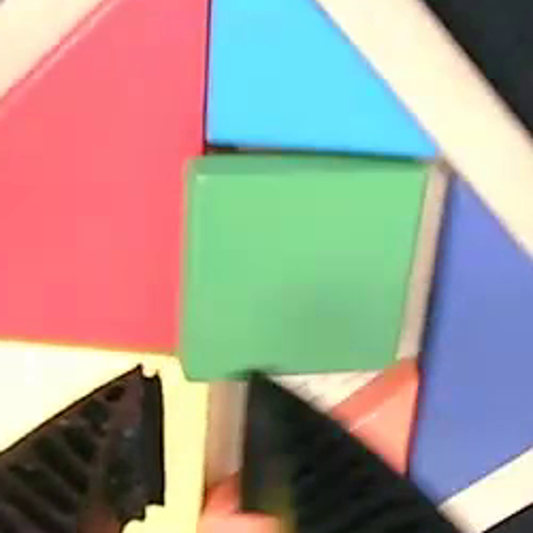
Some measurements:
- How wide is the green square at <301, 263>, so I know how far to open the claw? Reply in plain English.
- It's about 4.1 cm across.
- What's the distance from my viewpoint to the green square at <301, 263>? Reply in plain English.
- Estimated at 14.9 cm.
